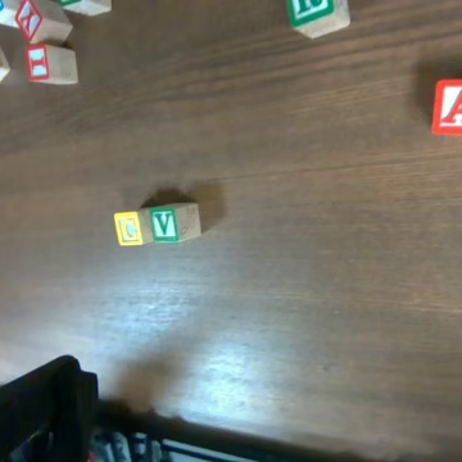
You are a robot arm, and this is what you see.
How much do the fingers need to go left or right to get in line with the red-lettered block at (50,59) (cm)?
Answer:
left: 22.2
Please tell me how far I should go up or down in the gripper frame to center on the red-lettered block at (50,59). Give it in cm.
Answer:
up: 5.6
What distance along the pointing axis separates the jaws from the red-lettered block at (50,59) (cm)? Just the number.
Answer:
33.9
